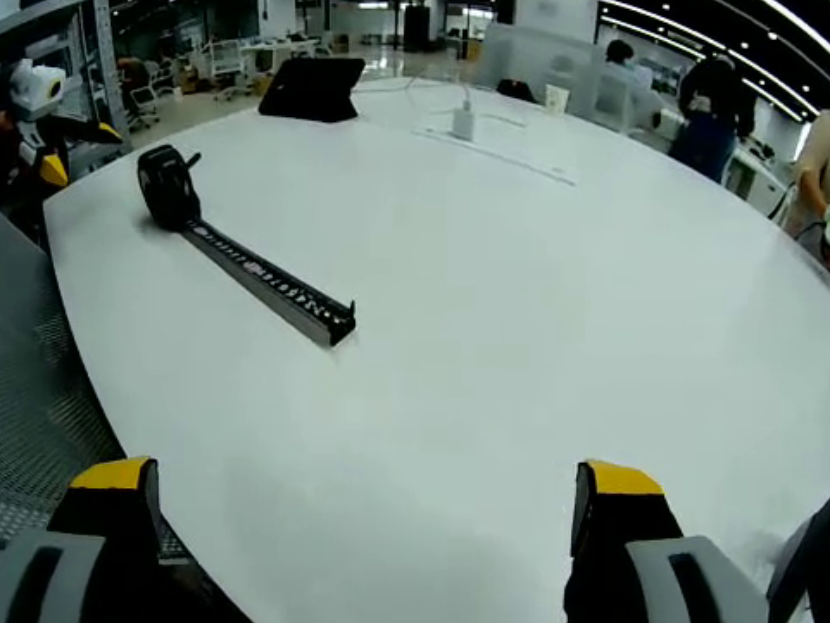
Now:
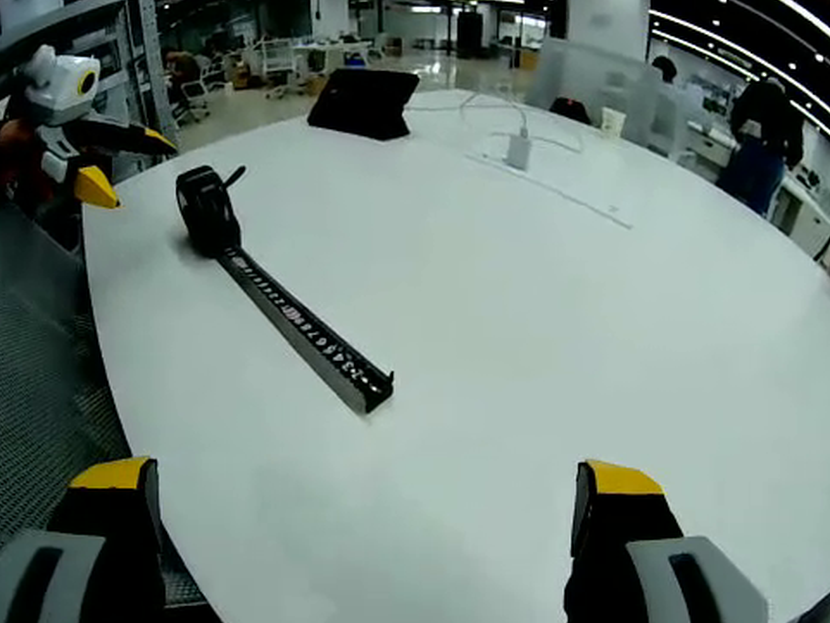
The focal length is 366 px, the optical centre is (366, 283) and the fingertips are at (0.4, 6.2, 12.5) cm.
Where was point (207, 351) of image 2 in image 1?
[173, 309]
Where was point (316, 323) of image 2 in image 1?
[277, 272]
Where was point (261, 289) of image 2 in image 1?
[222, 251]
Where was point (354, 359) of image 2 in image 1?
[316, 298]
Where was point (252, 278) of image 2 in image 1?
[213, 243]
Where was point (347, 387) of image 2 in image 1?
[310, 323]
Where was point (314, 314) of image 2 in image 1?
[275, 266]
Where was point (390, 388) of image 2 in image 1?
[352, 320]
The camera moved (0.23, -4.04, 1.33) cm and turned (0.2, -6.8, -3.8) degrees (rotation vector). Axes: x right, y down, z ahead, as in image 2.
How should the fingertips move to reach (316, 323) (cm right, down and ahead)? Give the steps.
In image 1: (277, 272)
Lens distortion: small
Without the rotation = (277, 272) rotated by (-0.2, 6.8, 3.8) degrees = (323, 269)
Disparity in y = 269 - 323 = -54 px
Pixels from centre = 269 - 283 = -14 px
Depth = (focal length * move down - pixels from centre * move ahead) / disparity = (366 * (-4.04) - (-14) * 1.33) / (-54) = (-1478.64 - (-18.62)) / (-54) = -1460.02 / (-54) = 27.0 cm
Right of the camera = (x - centre x) * depth / focal length = (316 - 366) * 27.0 / 366 = -3.7 cm
Down from the camera = (y - centre y) * depth / focal length = (323 - 283) * 27.0 / 366 = 3.0 cm
Offset = (right, down, depth) - fingertips = (-3.7, 3.0, 27.0) - (0.4, 6.2, 12.5) = (-4.1, -3.2, 14.5) cm
Is that point where the fingertips would close? no
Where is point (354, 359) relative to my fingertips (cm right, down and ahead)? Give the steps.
In image 1: (316, 298)
Lens distortion: small
Without the rotation = (316, 298) rotated by (-0.2, 6.8, 3.8) degrees = (359, 297)
Disparity in y = 297 - 359 = -62 px
Pixels from centre = 297 - 283 = 14 px
Depth = (focal length * move down - pixels from centre * move ahead) / disparity = (366 * (-4.04) - 14 * 1.33) / (-62) = (-1478.64 - 18.62) / (-62) = -1497.26 / (-62) = 24.1 cm
Right of the camera = (x - centre x) * depth / focal length = (354 - 366) * 24.1 / 366 = -0.8 cm
Down from the camera = (y - centre y) * depth / focal length = (359 - 283) * 24.1 / 366 = 5.0 cm
Offset = (right, down, depth) - fingertips = (-0.8, 5.0, 24.1) - (0.4, 6.2, 12.5) = (-1.2, -1.2, 11.6) cm
Is that point where the fingertips would close? no
